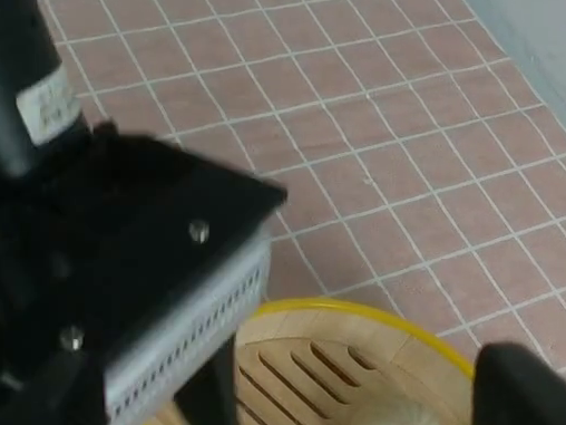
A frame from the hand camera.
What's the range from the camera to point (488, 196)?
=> Approx. 73.3 cm.
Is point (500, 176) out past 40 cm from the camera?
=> Yes.
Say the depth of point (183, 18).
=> Approx. 75.8 cm.
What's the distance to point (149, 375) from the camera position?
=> Approx. 24.5 cm.
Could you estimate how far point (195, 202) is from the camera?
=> Approx. 26.9 cm.
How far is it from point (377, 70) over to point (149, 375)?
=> Approx. 56.8 cm.
